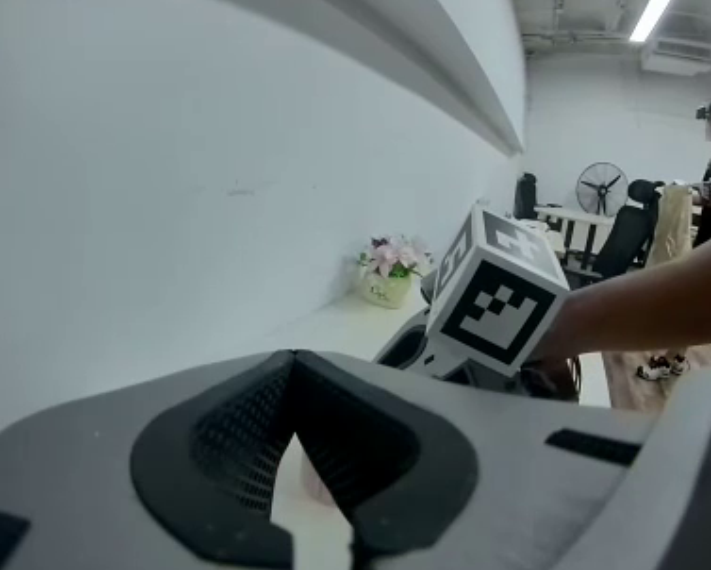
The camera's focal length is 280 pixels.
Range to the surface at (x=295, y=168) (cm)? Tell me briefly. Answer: The range from the camera to the surface at (x=295, y=168) is 46.6 centimeters.
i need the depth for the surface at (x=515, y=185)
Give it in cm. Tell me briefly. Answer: The surface at (x=515, y=185) is at a depth of 372.4 centimeters.
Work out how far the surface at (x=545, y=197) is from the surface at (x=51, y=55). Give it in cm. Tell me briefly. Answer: Going straight from the surface at (x=545, y=197) to the surface at (x=51, y=55) covers 483.7 centimeters.
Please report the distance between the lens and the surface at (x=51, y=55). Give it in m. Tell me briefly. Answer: The surface at (x=51, y=55) lies at roughly 0.120 meters from the camera.
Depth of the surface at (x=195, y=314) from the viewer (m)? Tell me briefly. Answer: Along the camera's viewing axis, the surface at (x=195, y=314) is 0.400 meters out.
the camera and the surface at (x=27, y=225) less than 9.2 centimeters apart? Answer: No
